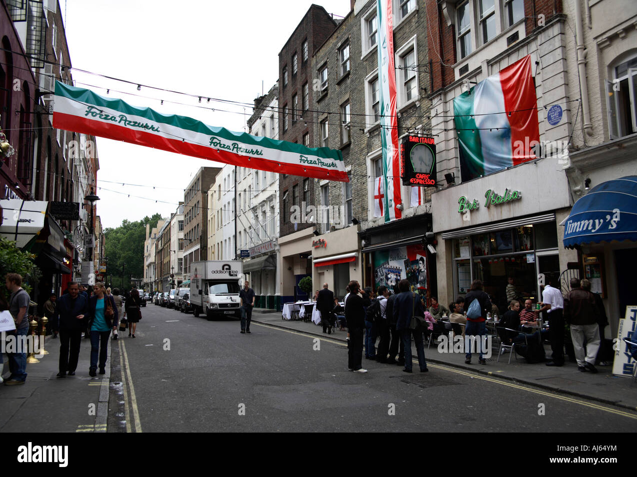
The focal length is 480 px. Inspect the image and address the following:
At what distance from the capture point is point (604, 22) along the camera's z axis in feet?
35.4

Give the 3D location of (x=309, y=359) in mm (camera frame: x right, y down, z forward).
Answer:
(-223, 2844, 11148)

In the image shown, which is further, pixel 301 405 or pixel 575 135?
pixel 575 135

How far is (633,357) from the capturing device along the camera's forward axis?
7474 millimetres

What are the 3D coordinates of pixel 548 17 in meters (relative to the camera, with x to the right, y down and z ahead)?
(5.85, -5.62, 12.10)

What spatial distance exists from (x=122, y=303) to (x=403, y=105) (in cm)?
1306

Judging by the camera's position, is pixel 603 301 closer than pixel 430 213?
Yes

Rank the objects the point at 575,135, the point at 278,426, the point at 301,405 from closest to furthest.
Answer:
1. the point at 278,426
2. the point at 301,405
3. the point at 575,135

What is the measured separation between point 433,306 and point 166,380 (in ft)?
25.7

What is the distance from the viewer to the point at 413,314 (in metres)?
9.47

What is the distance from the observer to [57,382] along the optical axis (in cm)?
838

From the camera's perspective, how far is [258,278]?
38.7m

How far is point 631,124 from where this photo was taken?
10362 mm

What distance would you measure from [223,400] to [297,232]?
73.4ft

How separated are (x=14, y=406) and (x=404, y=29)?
17992 mm

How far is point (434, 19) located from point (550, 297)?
11.4 m

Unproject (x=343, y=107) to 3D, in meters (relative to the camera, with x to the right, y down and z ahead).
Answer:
(1.32, -6.79, 24.58)

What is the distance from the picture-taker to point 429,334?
42.2 ft

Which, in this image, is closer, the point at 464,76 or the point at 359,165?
the point at 464,76

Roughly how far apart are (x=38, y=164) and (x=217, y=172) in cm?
4457

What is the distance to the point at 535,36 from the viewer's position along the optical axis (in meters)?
12.5

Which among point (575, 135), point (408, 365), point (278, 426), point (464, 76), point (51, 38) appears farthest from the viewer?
point (51, 38)

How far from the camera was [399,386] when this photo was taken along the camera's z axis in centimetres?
803
